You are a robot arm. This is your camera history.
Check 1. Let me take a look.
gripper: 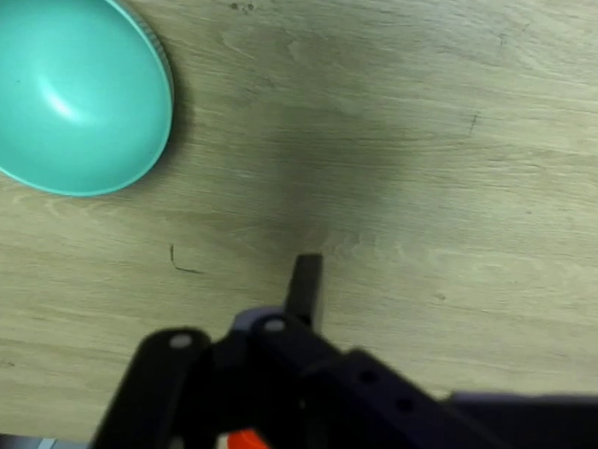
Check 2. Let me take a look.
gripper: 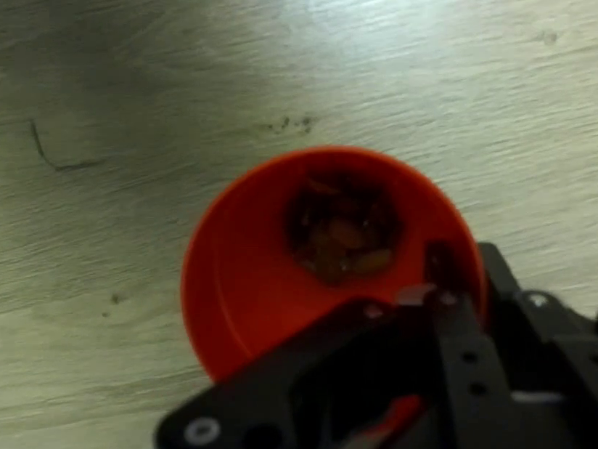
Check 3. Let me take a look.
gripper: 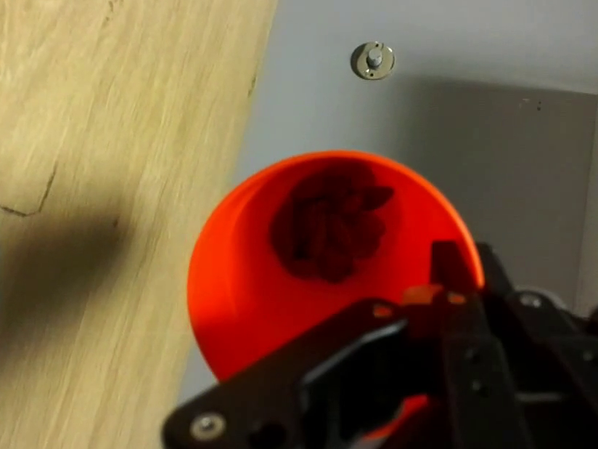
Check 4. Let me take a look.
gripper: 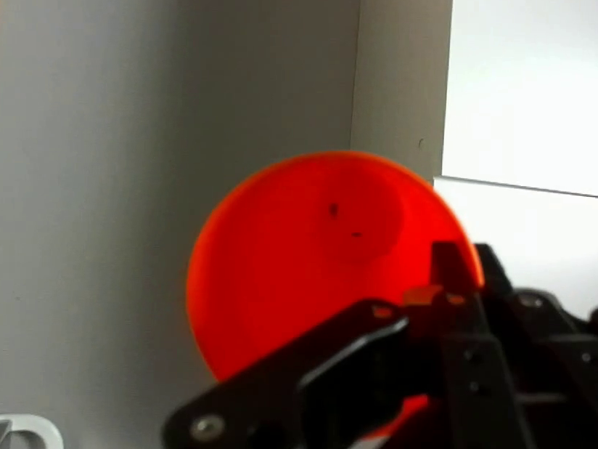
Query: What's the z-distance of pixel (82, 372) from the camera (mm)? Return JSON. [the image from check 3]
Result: {"result_mm": 347}
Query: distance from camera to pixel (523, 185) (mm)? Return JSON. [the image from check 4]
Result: {"result_mm": 606}
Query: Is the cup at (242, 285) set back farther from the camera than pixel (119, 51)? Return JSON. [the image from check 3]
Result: {"result": false}
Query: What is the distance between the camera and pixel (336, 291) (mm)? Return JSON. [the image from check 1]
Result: {"result_mm": 515}
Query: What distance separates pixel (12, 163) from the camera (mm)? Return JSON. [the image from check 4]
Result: {"result_mm": 686}
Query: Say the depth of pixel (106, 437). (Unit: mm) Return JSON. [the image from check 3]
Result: {"result_mm": 388}
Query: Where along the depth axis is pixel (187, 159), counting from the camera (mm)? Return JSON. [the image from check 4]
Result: {"result_mm": 742}
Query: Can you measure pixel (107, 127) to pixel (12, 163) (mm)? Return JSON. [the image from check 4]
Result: {"result_mm": 117}
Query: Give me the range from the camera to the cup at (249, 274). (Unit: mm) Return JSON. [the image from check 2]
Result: {"result_mm": 198}
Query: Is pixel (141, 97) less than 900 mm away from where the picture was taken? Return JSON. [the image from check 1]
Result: {"result": true}
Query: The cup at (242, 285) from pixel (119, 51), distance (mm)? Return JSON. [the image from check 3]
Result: {"result_mm": 193}
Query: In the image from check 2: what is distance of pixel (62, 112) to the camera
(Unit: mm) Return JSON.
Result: {"result_mm": 284}
